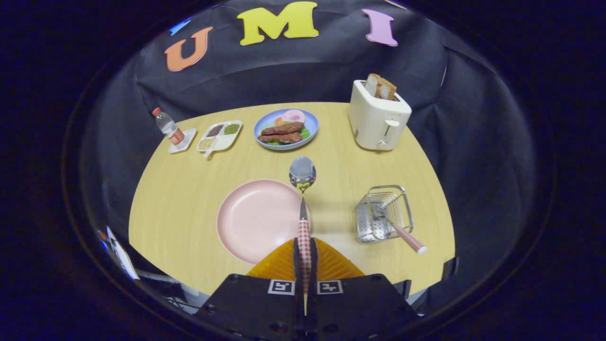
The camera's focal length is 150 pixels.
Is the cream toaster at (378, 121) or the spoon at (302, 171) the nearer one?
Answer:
spoon
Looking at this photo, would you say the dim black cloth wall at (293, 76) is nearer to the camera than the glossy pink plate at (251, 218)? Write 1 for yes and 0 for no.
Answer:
0
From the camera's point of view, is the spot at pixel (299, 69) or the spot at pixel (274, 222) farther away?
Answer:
spot at pixel (299, 69)
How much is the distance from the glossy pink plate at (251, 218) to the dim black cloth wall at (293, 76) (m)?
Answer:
0.663
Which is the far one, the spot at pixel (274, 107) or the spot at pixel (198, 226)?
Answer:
spot at pixel (274, 107)
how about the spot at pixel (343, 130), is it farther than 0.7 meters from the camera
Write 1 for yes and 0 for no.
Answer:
0
